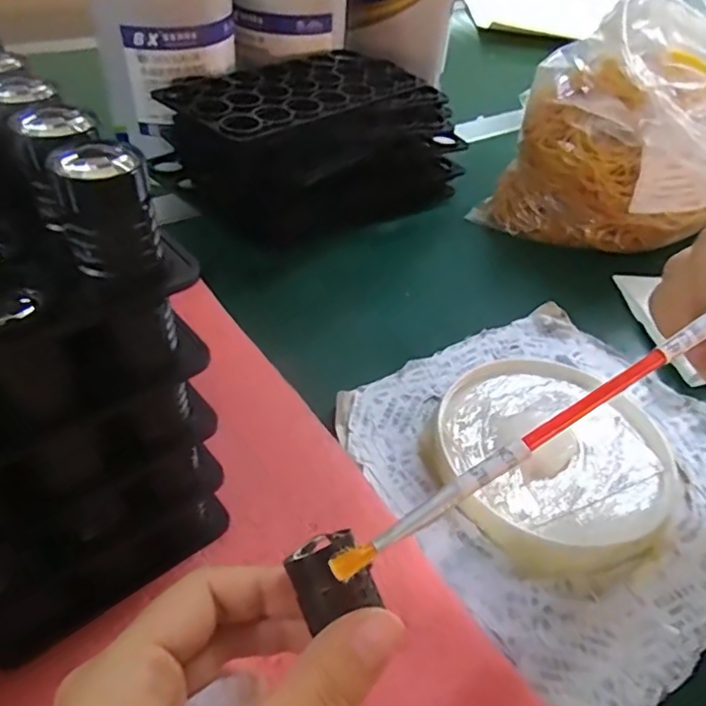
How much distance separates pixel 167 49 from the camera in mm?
424

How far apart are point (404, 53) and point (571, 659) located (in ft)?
1.800

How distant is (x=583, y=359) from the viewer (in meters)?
0.368

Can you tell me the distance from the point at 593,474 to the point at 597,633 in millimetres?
78

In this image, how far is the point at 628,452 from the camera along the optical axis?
0.300 meters

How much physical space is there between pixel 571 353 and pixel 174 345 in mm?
271

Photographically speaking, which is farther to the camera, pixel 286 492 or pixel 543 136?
pixel 543 136

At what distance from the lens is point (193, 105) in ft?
1.270

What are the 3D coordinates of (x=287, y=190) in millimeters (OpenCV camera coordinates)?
(-46, -114, 403)

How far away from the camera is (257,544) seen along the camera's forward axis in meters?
0.254

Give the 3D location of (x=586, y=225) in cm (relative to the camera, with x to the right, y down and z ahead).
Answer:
(17.9, -9.7, 43.9)

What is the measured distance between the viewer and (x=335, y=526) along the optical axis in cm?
26.4

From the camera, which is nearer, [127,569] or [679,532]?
[127,569]

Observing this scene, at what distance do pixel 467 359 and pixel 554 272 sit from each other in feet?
0.664

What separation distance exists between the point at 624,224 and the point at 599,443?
205 mm

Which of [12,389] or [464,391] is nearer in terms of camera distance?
[12,389]

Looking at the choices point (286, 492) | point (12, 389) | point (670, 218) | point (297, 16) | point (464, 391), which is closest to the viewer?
point (12, 389)

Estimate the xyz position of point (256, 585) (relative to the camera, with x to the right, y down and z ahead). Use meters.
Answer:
(-0.030, 0.073, 0.179)

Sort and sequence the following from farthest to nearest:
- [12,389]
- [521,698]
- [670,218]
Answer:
[670,218] → [521,698] → [12,389]

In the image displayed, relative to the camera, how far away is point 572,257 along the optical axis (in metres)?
0.506

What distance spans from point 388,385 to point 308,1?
35.2 centimetres

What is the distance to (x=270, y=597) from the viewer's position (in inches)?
7.13

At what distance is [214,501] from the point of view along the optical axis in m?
0.259
